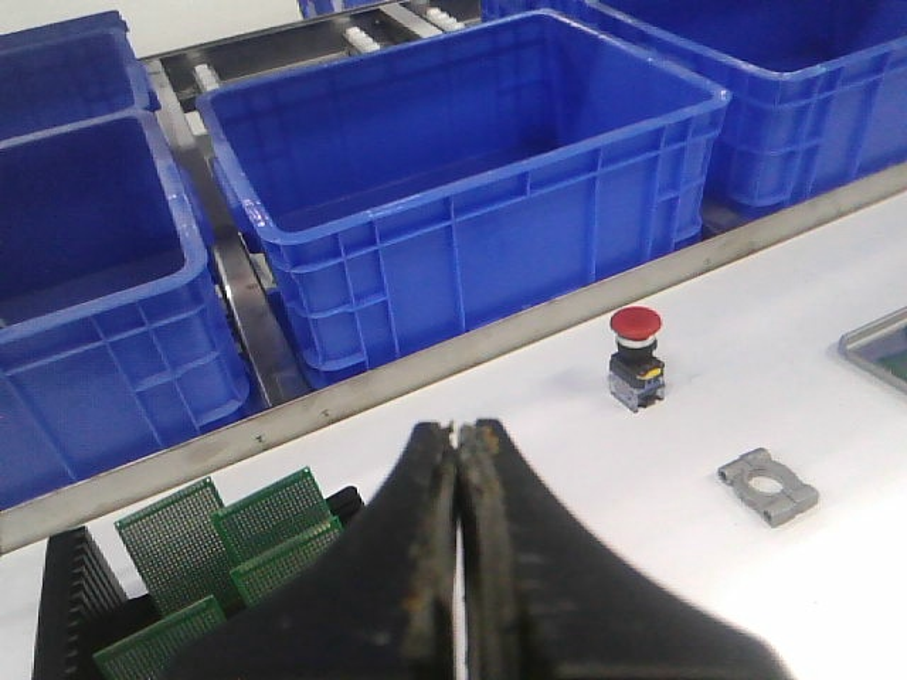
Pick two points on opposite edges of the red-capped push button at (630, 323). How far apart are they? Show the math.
Real size ≈ 3.6 cm
Endpoints: (611, 323), (661, 323)
Size in the image = 661 − 611 = 50 px
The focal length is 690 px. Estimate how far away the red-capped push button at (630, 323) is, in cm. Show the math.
Distance = focal length × real size ÷ size in the image = 690 × 3.6 ÷ 50 = 49.7 cm
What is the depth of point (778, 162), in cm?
69.6
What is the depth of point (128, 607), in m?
0.435
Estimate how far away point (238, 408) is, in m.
0.578
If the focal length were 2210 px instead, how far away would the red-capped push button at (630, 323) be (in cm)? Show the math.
Distance = focal length × real size ÷ size in the image = 2210 × 3.6 ÷ 50 = 159.1 cm
